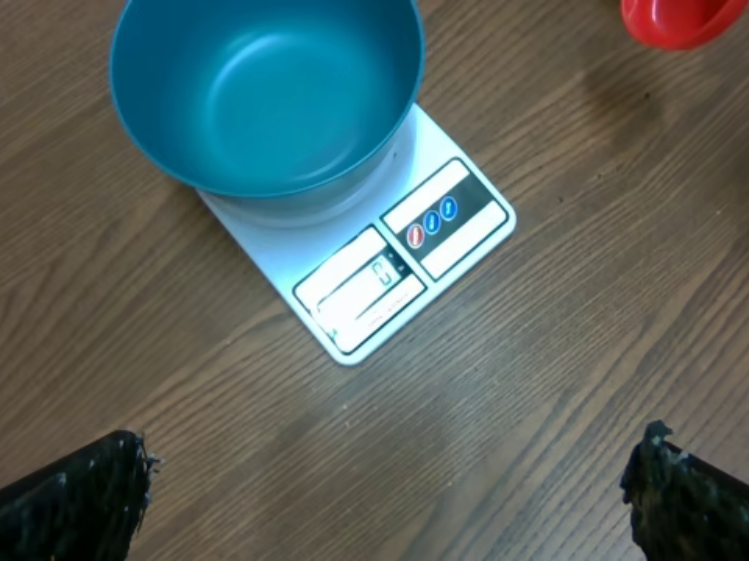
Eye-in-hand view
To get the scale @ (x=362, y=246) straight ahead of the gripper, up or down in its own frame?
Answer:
down
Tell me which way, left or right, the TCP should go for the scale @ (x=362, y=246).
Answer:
left
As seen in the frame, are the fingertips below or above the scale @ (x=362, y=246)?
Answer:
below
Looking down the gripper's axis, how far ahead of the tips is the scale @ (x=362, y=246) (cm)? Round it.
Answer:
approx. 23 centimetres
